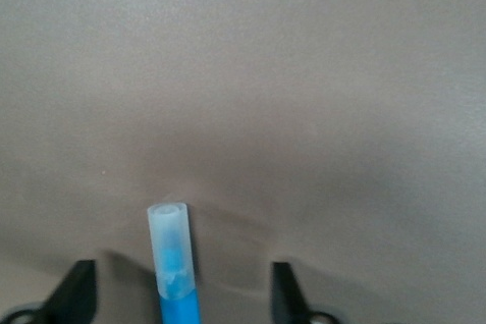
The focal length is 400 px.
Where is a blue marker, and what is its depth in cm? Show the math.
Pixel: (168, 218)
Edge pixels: (159, 294), (194, 289)
Size in pixels = sqrt((194 - 159)^2 + (294 - 289)^2) = 35 px
Physical size: about 1.4 cm
Depth = focal length * physical size / size in pixels = 400 * 1.4 / 35 = 16.0 cm
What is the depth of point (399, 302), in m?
0.163
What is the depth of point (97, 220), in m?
0.164
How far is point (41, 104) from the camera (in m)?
0.157
